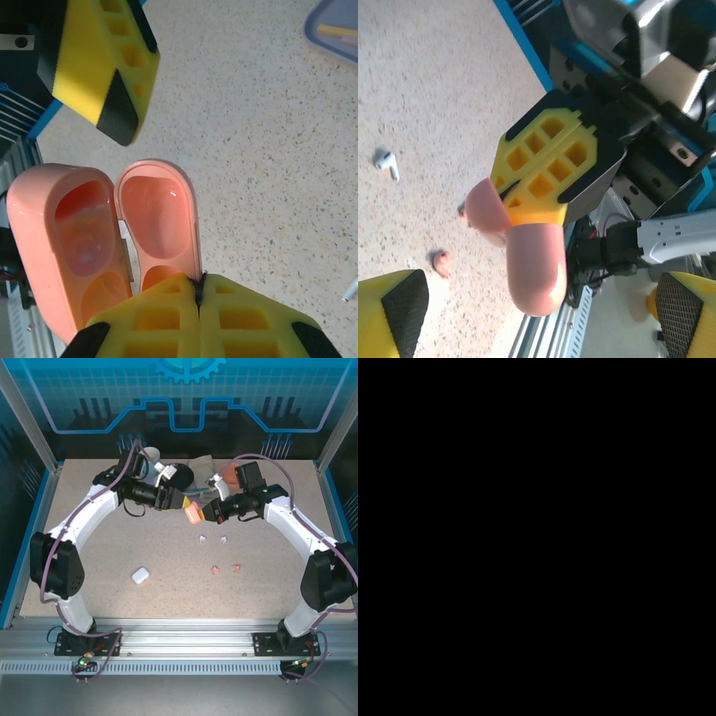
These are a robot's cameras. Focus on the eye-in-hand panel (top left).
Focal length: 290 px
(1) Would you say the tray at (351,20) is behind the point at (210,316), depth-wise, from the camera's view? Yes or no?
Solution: yes
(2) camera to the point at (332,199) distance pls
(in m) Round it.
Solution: 0.27 m
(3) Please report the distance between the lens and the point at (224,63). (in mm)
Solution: 404 mm
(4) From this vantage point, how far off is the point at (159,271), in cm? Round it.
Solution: 9 cm
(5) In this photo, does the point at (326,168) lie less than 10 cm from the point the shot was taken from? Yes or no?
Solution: no
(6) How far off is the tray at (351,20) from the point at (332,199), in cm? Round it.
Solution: 20 cm
